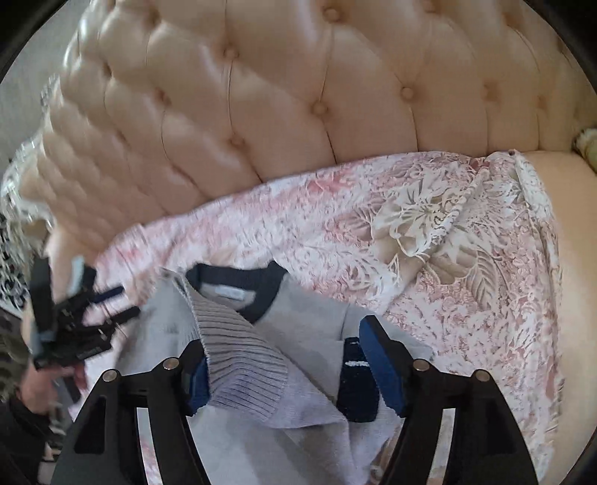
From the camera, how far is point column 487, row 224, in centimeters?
17.2 cm
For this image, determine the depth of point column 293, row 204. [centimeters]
29.0 cm
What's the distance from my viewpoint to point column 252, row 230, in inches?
11.4 in
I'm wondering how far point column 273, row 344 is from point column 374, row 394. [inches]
3.3 in
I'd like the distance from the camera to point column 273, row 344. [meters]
0.168 m
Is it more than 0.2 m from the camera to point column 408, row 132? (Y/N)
Y
